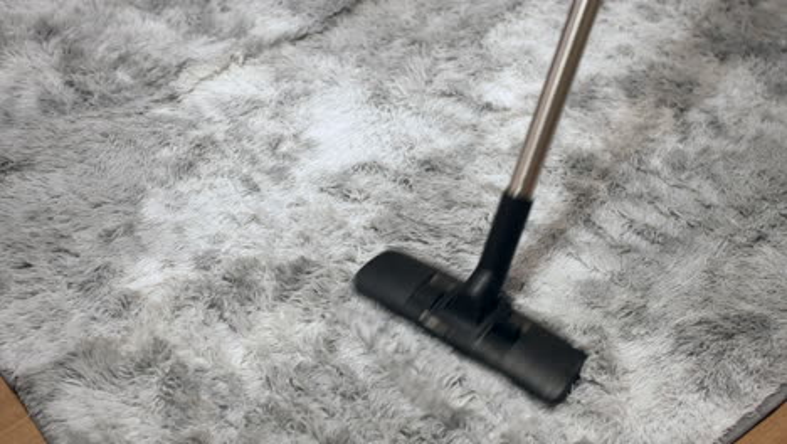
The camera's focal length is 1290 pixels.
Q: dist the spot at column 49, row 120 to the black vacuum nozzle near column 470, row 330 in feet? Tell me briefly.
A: Around 2.2 ft, point to point.
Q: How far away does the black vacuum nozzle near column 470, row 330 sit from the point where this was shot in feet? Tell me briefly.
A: Maybe 4.7 ft.
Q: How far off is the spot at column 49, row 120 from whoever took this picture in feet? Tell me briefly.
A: The depth is 5.6 ft.
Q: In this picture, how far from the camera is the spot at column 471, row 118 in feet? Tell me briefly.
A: Looks like 5.8 ft.
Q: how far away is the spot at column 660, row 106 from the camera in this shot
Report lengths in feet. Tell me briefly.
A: Close to 5.9 ft.
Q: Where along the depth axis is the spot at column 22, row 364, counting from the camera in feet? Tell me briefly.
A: 4.7 ft from the camera.
